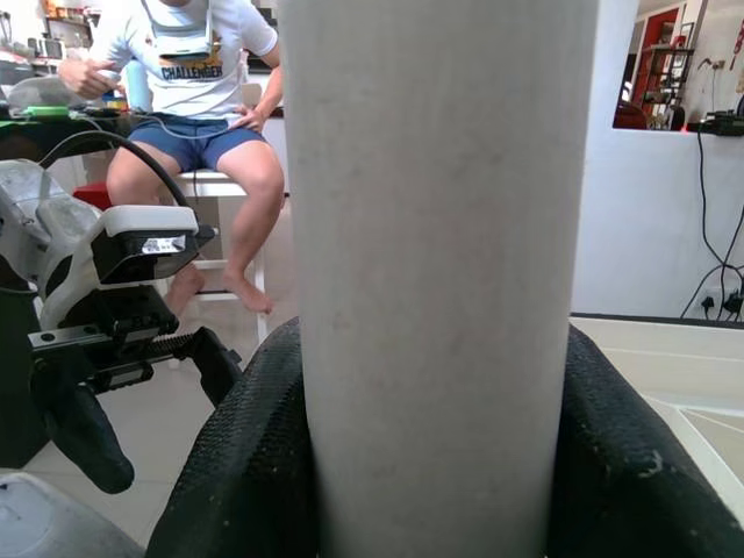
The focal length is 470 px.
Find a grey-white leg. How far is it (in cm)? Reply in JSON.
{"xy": [436, 279], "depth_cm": 5.3}
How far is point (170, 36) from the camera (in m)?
1.31
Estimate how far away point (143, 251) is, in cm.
23.3
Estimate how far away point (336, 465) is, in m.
0.06
